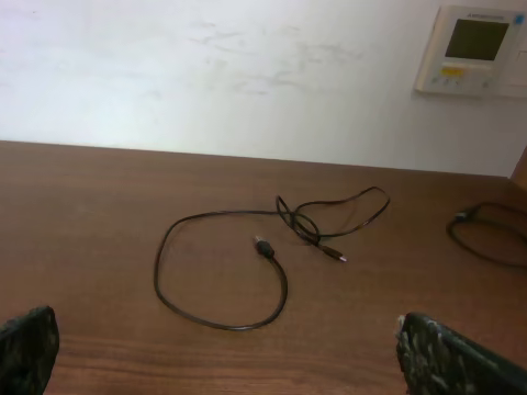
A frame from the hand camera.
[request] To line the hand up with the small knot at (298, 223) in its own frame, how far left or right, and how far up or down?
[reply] 3.2 inches to the right, then 5.9 inches down
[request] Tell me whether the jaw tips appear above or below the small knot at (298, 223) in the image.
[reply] below
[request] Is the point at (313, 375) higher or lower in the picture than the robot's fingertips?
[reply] lower
